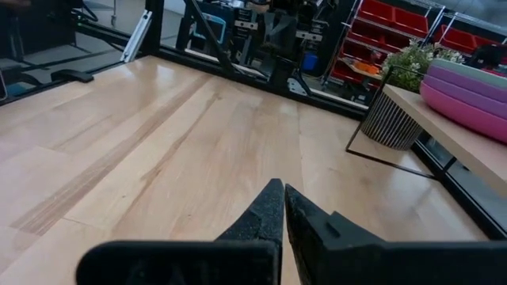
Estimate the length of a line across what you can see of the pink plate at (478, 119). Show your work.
True size ≈ 2.4 cm
Opposite edges: (459, 122), (467, 104)
Size in the image = sqrt((467 - 459)^2 + (122 - 104)^2) = 20 px
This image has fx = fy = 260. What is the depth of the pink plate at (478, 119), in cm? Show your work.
Distance from the camera = focal length * true size / size in the image = 260 * 2.4 / 20 = 31.2 cm
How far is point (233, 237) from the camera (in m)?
0.061
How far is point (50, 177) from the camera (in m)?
0.257
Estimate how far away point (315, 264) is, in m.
0.064
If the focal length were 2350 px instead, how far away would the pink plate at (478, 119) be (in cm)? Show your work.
Distance from the camera = focal length * true size / size in the image = 2350 * 2.4 / 20 = 282.0 cm
